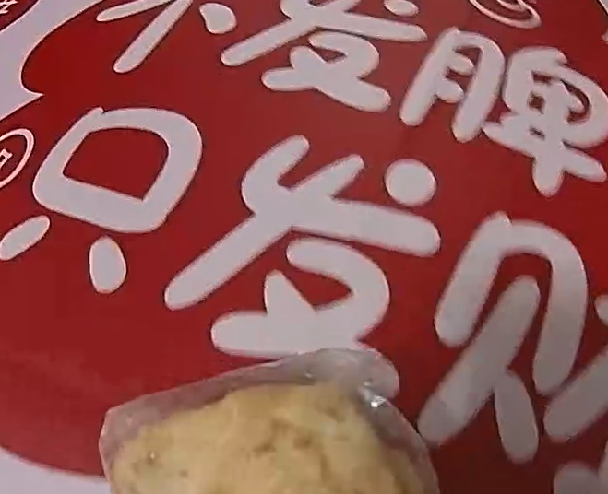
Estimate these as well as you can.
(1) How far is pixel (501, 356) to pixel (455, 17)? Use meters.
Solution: Around 0.153 metres
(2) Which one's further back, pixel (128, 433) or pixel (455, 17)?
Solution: Pixel (455, 17)
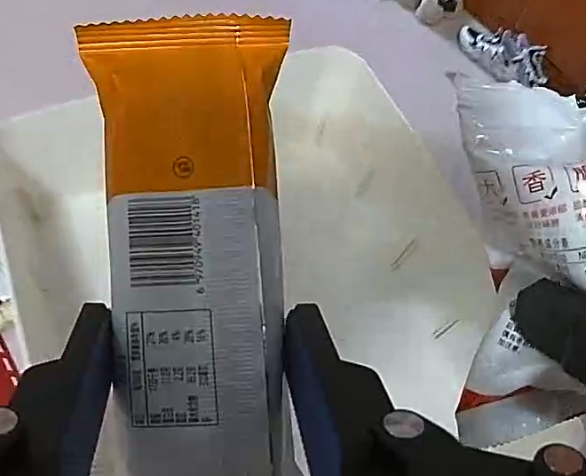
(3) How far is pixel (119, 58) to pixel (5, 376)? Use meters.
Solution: Around 0.252 metres
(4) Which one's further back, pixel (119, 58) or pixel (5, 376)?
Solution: Pixel (5, 376)
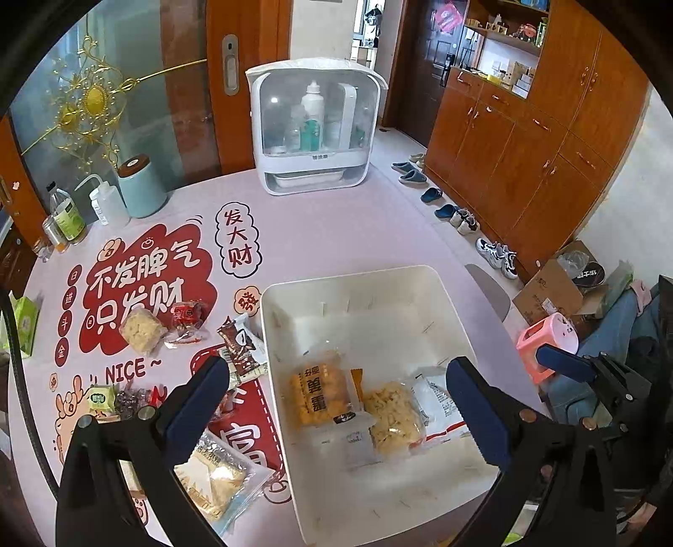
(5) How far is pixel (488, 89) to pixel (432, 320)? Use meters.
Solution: Around 1.815 metres
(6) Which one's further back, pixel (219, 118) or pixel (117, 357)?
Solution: Pixel (219, 118)
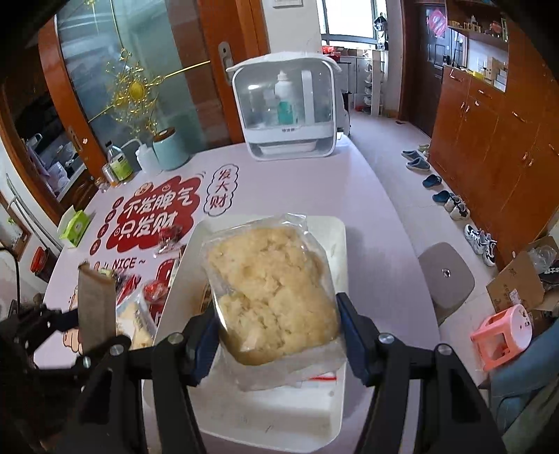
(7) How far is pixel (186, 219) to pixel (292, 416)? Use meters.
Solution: Around 0.472 metres
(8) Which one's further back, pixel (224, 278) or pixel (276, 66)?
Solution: Pixel (276, 66)
